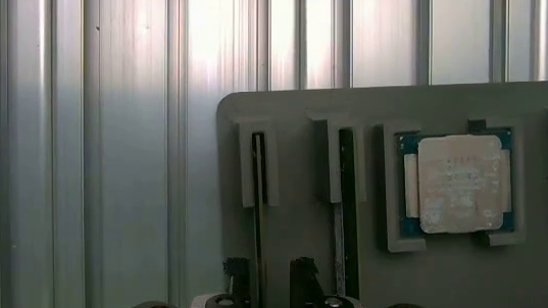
Q1. Before I do anything, I need to know how wide the square silver-topped CPU is.
A1. It measures about 1.5 inches.

Q2. Work out how far the square silver-topped CPU is from the camera's viewpoint.
A2. That's 6.9 inches.

